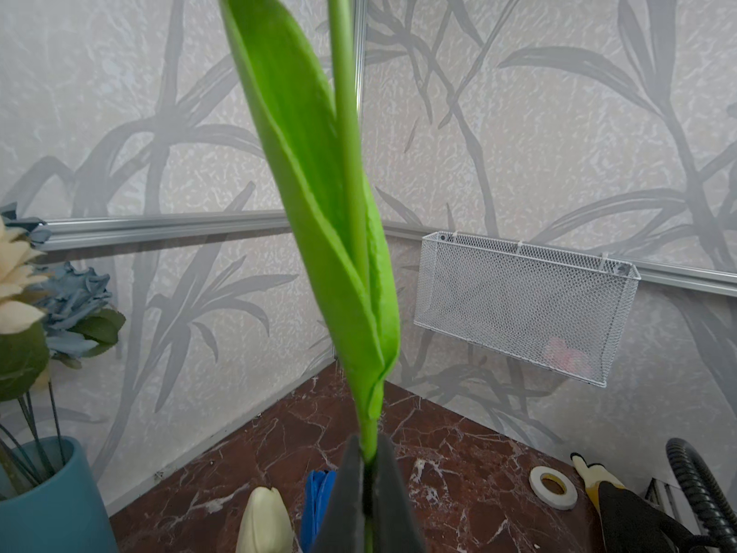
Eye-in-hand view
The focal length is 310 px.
Input: dist the teal vase at (x=40, y=507) to point (x=279, y=282)?
(A) 871 millimeters
(B) 2857 millimeters
(C) 481 millimeters
(D) 1578 millimeters
Output: C
Input: How far away does point (x=279, y=282) sit from the point where this was shot?
(A) 704 millimeters
(B) 1394 millimeters
Output: A
Input: How long would a straight line from point (x=110, y=223) to point (x=648, y=221) be?
(A) 3503 millimeters
(B) 805 millimeters
(C) 1679 millimeters
(D) 386 millimeters
Output: B
